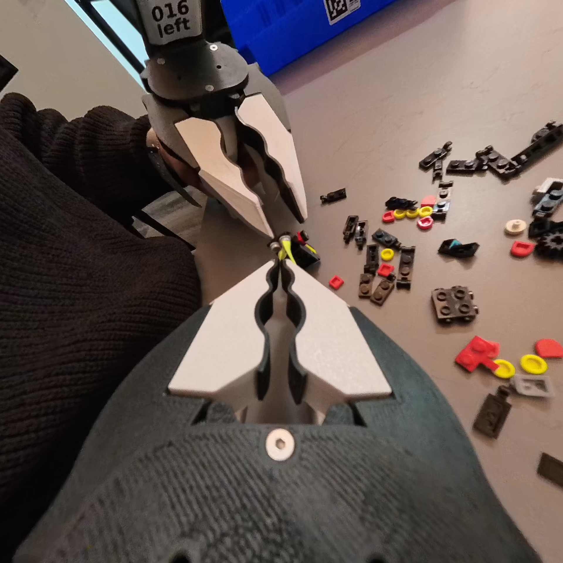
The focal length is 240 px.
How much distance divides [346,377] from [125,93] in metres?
4.364

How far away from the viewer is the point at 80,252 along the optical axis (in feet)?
0.655

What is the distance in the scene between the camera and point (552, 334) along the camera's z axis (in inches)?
4.21

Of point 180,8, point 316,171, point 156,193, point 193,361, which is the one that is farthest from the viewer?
point 156,193

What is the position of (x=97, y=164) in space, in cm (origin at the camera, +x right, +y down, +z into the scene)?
(-22.1, -14.0, 28.5)

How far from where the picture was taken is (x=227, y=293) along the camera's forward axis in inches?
4.00

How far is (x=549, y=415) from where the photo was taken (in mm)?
97

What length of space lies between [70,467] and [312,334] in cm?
17.8

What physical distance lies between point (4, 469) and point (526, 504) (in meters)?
0.232

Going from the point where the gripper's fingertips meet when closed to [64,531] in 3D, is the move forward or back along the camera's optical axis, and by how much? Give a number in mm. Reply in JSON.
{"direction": "back", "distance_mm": 111}

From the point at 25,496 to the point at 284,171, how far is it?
237mm

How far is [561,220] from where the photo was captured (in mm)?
123

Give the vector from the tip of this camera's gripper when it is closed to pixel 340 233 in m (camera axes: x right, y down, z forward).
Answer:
(0.047, -0.024, 0.035)

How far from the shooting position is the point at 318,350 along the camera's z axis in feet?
0.249

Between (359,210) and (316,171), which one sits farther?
(316,171)

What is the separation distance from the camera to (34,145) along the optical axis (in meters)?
0.269

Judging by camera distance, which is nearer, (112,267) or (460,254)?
(460,254)

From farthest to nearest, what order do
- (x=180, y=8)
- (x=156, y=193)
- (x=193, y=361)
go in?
(x=156, y=193)
(x=180, y=8)
(x=193, y=361)

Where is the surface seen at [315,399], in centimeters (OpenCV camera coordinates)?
(1.0, 3.6, 7.2)

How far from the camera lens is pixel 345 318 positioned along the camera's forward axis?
88 mm

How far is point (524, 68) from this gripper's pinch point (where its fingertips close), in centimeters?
22.3

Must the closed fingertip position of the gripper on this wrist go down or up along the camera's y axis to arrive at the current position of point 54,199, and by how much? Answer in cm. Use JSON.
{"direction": "up", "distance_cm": 6.1}

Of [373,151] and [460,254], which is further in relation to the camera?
[373,151]

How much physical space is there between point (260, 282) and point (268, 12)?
41.0 centimetres

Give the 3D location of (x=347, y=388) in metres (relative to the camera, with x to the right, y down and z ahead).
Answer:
(0.018, 0.029, 0.065)

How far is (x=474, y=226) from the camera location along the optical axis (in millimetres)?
142
